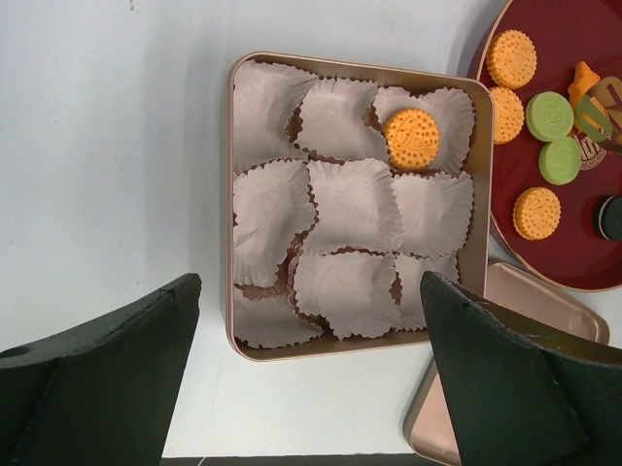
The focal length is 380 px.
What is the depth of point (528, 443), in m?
0.078
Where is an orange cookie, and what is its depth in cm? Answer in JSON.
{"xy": [510, 57], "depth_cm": 31.3}
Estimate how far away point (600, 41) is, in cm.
35.5
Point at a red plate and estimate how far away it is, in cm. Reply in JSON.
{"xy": [570, 31], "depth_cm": 34.3}
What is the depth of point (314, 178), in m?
0.270
